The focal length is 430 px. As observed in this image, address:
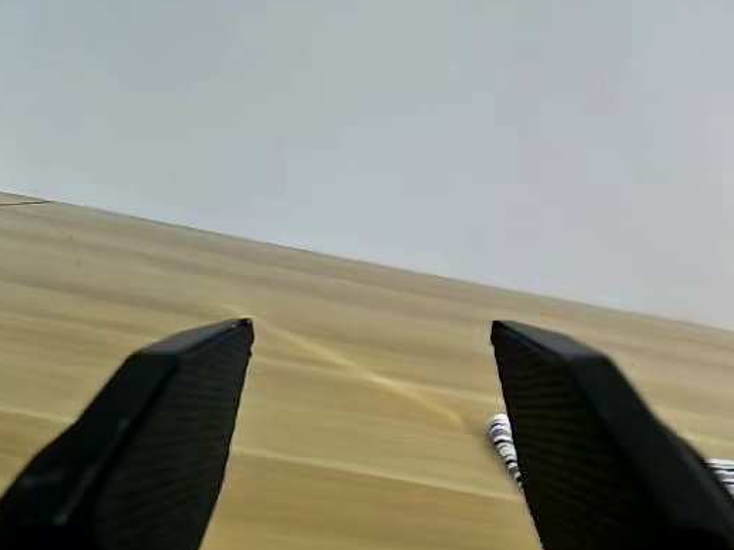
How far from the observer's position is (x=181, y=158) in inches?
24.46

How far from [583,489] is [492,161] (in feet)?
2.020

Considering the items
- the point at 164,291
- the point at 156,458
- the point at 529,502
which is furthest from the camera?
the point at 164,291

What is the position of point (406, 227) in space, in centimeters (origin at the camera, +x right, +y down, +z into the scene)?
(6.0, -7.2, 65.2)

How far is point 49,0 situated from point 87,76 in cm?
9.8

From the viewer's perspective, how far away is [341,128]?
61.0 centimetres

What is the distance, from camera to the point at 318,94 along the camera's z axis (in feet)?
1.958

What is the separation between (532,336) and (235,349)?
6.1cm

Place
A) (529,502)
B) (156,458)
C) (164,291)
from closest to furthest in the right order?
(156,458)
(529,502)
(164,291)

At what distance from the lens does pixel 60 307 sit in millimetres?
362

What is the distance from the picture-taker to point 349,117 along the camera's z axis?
60.6 centimetres

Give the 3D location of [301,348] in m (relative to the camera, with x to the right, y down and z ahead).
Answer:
(-0.058, 0.065, 0.380)

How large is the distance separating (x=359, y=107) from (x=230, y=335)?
22.41 inches

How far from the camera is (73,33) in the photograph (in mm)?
576

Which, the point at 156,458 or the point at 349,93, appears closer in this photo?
the point at 156,458

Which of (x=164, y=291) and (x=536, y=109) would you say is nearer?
(x=164, y=291)

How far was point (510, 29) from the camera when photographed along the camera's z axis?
580mm

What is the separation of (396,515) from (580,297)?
0.572 metres

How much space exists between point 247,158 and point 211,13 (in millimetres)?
183

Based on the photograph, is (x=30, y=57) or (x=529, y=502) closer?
(x=529, y=502)

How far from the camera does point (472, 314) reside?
55.7 cm

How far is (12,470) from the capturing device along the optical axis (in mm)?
198

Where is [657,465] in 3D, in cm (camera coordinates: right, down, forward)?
(3.6, 2.3, 5.3)
